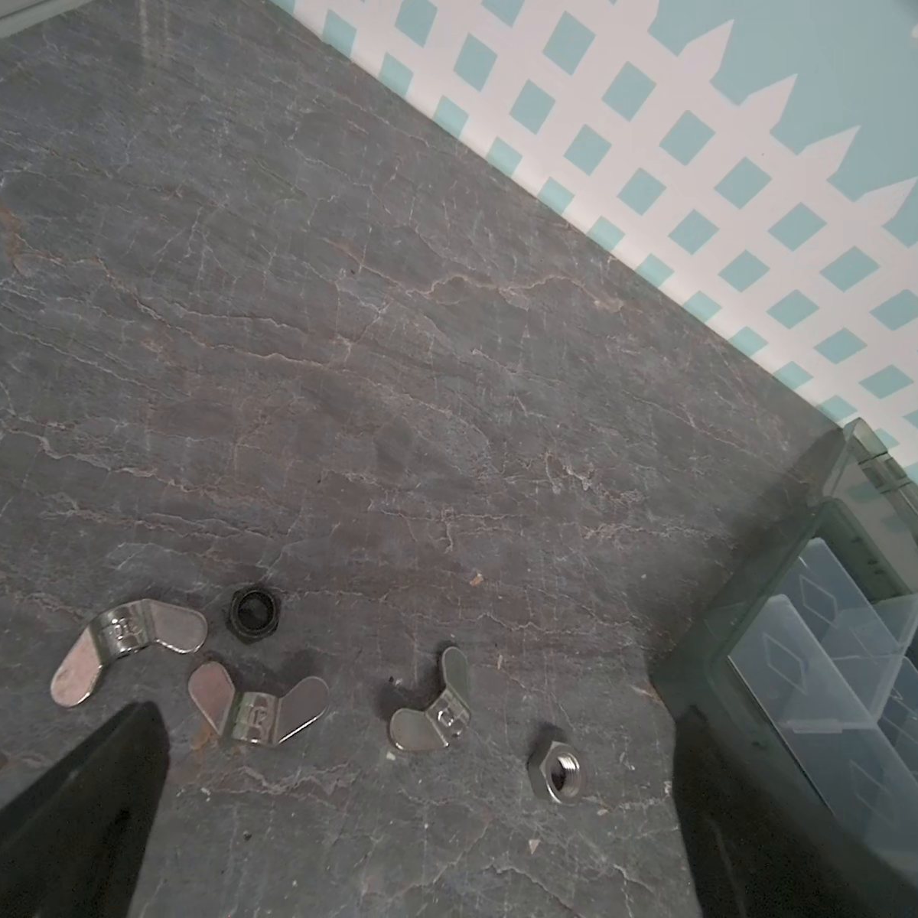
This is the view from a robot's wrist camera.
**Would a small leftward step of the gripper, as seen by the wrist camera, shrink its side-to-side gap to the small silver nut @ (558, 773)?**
no

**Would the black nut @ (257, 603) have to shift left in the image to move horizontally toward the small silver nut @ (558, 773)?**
no

